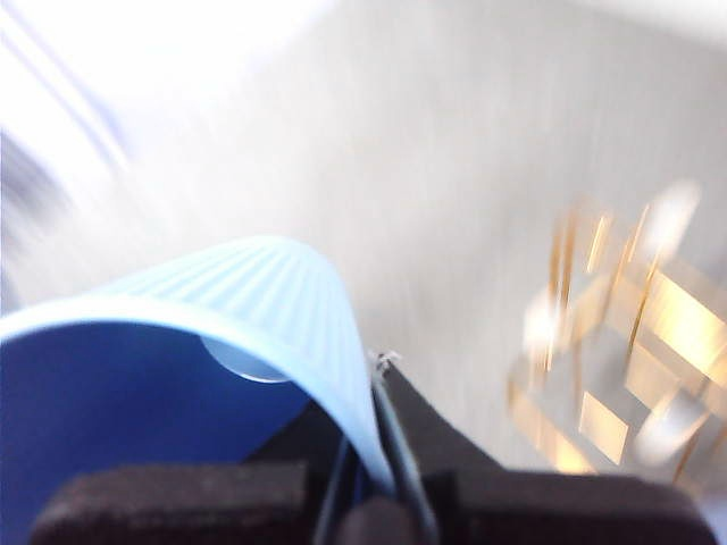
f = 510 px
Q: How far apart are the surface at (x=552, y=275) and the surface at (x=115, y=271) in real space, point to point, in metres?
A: About 0.517 metres.
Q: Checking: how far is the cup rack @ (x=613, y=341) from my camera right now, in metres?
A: That's 0.448 metres.
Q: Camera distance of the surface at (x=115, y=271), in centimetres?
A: Its depth is about 64.3 centimetres.
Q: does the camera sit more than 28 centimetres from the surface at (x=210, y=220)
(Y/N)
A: Y
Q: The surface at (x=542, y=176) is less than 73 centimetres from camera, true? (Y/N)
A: Y
